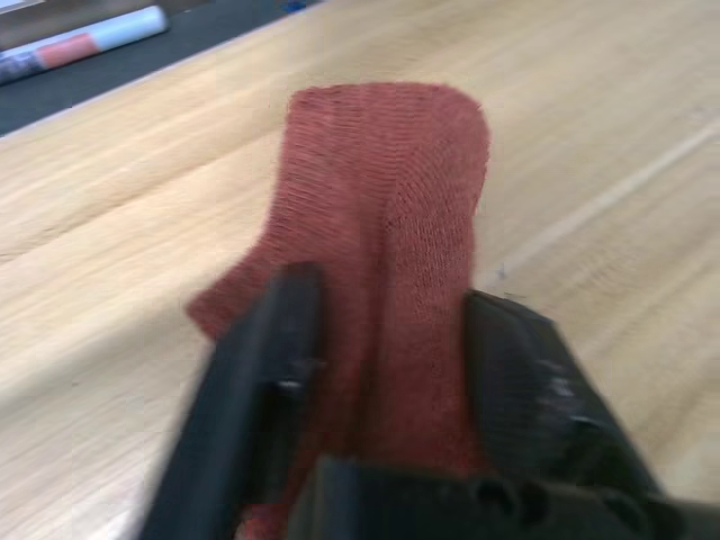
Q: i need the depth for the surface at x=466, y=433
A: roughly 3.5 inches
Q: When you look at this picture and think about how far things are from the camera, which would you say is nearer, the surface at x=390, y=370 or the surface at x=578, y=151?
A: the surface at x=390, y=370
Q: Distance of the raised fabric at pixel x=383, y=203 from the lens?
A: roughly 4.3 inches
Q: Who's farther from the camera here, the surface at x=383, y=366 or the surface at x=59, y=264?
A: the surface at x=59, y=264
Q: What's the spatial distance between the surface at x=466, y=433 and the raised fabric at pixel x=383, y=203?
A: roughly 2.2 inches
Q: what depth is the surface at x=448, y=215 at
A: roughly 4.3 inches
